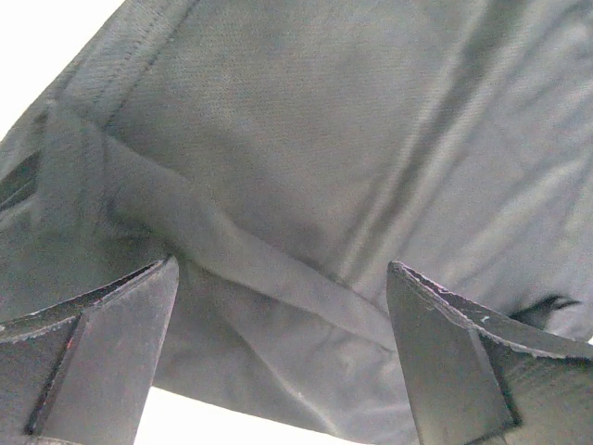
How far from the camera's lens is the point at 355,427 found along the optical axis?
30.2 cm

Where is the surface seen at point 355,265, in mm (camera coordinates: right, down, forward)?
(38, 25, 226)

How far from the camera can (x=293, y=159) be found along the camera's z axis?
17.9cm

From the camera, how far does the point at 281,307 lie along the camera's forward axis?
0.699 feet

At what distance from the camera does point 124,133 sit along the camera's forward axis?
0.141 meters

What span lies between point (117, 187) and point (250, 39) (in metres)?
0.082

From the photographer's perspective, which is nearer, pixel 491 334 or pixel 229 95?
pixel 491 334

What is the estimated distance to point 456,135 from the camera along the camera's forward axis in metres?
0.222

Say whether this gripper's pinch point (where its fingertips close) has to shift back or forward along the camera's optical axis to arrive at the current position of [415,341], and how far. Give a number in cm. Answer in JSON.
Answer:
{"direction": "back", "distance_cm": 3.8}

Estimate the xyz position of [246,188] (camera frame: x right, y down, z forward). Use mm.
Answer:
(-23, -17, 174)

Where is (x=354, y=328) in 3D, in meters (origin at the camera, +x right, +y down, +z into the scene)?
(0.041, 0.072, 0.250)

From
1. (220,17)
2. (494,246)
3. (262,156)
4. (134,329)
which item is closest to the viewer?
(134,329)

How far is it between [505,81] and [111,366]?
0.253 m

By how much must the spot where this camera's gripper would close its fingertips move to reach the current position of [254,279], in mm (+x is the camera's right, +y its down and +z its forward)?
(-16, 12, 47)

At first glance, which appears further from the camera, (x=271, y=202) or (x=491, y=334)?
(x=271, y=202)

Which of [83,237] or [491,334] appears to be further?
[83,237]

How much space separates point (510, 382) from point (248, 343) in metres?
0.169

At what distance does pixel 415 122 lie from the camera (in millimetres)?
204

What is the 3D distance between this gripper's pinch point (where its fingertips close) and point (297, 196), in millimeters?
51

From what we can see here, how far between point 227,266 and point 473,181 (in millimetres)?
175

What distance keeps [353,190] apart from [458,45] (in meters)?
0.097

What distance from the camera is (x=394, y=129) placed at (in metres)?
0.199

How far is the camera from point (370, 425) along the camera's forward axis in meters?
0.312

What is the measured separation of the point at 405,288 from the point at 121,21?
0.136 meters

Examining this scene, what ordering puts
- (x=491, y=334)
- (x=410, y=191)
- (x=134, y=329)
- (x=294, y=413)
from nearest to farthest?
(x=491, y=334) → (x=134, y=329) → (x=410, y=191) → (x=294, y=413)

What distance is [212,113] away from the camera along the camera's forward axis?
15.3 centimetres

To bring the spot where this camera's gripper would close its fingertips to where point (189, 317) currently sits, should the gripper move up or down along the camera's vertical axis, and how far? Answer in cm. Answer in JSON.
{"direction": "down", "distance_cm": 3.0}
